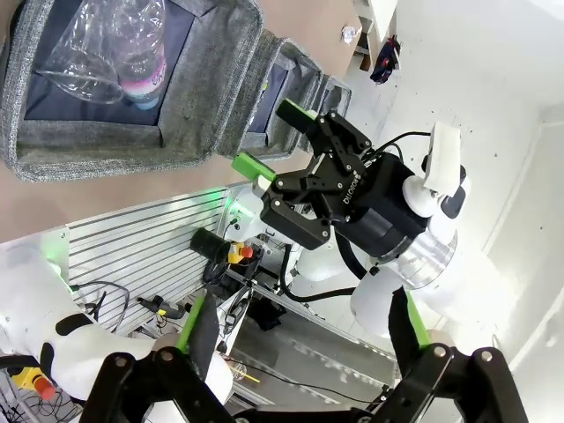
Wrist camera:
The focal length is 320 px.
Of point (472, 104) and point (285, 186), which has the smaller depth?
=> Should be point (285, 186).
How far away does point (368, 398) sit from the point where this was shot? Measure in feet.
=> I'd say 10.4 feet.
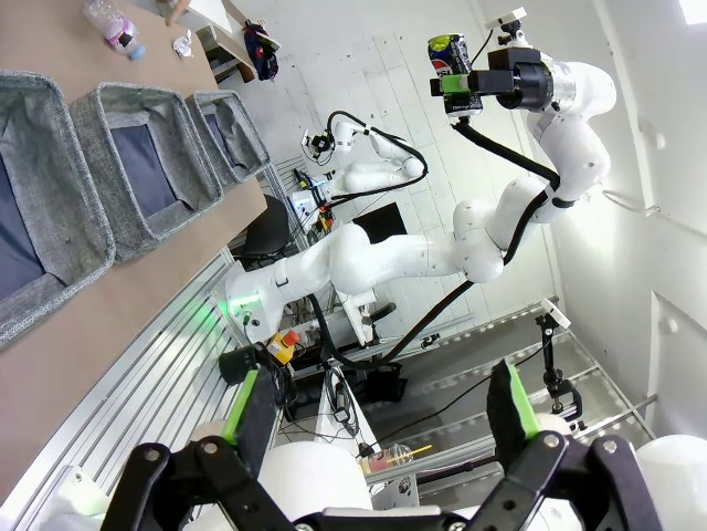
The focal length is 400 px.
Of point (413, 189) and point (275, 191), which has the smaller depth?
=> Should be point (275, 191).
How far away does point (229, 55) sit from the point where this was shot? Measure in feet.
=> I'd say 8.9 feet.
